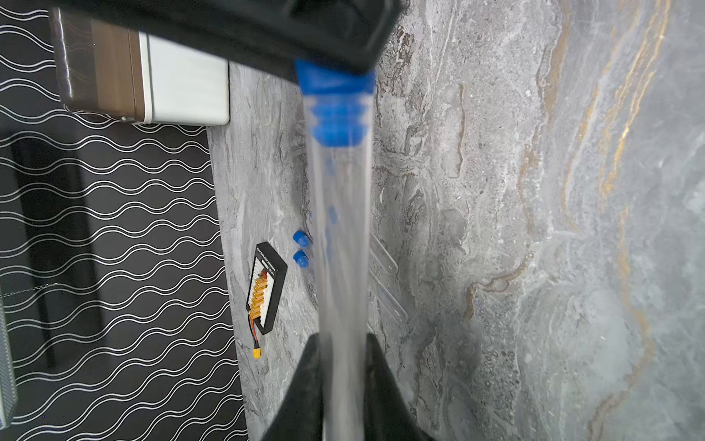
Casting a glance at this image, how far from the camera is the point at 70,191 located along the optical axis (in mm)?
446

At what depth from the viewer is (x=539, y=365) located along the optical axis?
0.18m

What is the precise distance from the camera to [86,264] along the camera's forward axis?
17.82 inches

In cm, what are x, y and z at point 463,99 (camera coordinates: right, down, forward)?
(9.0, -8.0, 19.3)

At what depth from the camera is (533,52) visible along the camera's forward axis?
16.1 cm

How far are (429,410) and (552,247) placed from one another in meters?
0.19

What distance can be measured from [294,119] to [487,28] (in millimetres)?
239

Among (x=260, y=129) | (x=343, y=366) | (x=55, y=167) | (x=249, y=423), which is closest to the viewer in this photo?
(x=343, y=366)

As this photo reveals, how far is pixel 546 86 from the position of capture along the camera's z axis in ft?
0.52

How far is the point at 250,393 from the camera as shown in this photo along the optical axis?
0.55 metres

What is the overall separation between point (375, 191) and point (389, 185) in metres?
0.02

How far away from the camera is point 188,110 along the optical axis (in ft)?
1.37

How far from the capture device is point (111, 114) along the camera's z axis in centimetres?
35.8

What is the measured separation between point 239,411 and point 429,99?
2.497 ft

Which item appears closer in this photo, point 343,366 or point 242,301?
point 343,366

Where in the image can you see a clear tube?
[342, 248]

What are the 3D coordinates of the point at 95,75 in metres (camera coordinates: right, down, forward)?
(-0.341, -0.168, 0.332)

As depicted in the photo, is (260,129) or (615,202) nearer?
(615,202)
